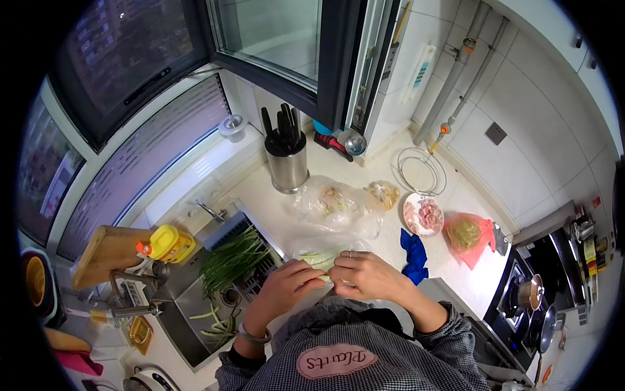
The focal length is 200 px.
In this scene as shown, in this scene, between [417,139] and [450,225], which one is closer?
[450,225]

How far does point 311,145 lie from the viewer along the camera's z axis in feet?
2.991

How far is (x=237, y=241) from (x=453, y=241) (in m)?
0.874

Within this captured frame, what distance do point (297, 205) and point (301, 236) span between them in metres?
0.163

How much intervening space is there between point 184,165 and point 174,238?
30.1cm

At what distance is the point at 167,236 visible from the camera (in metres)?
0.507

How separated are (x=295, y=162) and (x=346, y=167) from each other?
10.12 inches

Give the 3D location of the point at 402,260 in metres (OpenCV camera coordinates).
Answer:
(0.301, 0.209, 0.706)

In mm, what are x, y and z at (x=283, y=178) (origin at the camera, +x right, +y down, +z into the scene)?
(-148, -103, 734)

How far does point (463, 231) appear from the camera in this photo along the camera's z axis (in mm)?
635

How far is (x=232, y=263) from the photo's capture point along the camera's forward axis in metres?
0.680

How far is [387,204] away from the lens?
0.773 meters

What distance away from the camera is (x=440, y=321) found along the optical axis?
298mm

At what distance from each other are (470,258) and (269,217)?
2.705 ft

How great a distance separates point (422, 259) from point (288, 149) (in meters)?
0.631

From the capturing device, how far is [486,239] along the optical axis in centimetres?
59.9

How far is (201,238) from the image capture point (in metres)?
0.715

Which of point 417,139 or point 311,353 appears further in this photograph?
point 417,139

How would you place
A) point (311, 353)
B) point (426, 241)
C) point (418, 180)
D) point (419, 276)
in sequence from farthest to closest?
point (418, 180), point (426, 241), point (419, 276), point (311, 353)

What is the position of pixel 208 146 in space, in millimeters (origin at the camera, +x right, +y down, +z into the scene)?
(-464, -239, 688)

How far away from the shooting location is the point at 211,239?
28.36 inches

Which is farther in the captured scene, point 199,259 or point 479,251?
point 199,259

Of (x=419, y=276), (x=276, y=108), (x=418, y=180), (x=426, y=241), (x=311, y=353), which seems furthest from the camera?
(x=418, y=180)
